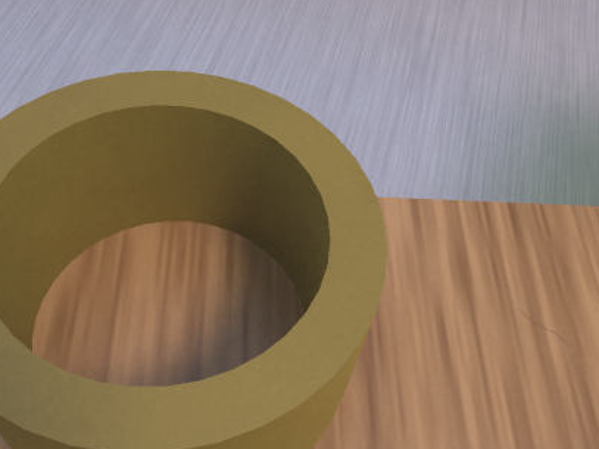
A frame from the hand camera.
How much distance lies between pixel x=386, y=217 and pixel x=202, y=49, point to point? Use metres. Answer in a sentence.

The distance separating pixel x=386, y=217 and pixel x=202, y=49 is roughly 0.102 m.

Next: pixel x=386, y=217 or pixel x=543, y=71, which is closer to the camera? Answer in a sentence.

Looking at pixel x=386, y=217 and pixel x=543, y=71, what sits nearer the lens is pixel x=386, y=217.

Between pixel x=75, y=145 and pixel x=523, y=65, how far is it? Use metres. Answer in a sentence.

Between pixel x=523, y=65 and pixel x=75, y=145, the distance is 0.184 m.

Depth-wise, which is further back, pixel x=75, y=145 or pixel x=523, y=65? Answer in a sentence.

From the camera's viewpoint, the farther of pixel x=75, y=145 and pixel x=523, y=65 is pixel x=523, y=65.

